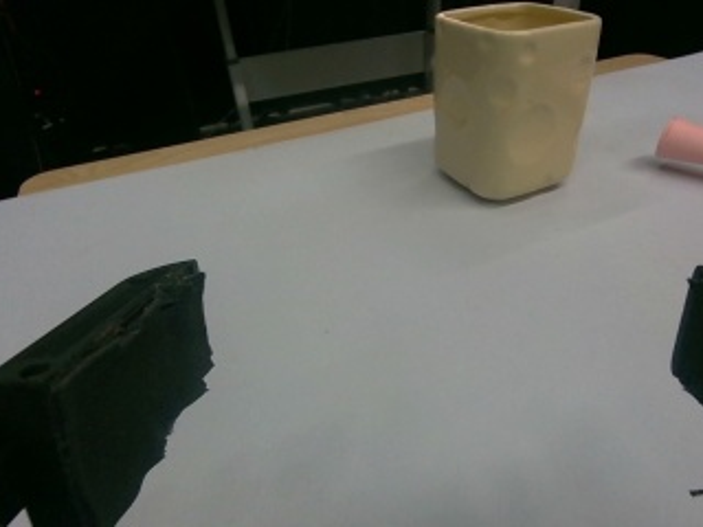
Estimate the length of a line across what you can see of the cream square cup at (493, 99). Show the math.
Real span ≈ 9.7 cm
Endpoints: (436, 96), (585, 105)
Span in pixels = √((585 − 436)² + (105 − 96)²) = 149 px
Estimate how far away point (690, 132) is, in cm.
34.5
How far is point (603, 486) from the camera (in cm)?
17.2
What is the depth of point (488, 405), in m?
0.201
